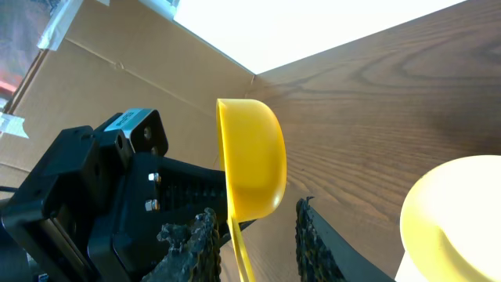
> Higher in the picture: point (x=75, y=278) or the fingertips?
the fingertips
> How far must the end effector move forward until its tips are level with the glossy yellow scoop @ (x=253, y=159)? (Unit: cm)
approx. 3.5 cm
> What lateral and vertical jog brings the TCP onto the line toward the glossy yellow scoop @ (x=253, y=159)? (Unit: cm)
right 0.2 cm, up 1.2 cm
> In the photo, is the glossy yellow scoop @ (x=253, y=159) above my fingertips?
yes
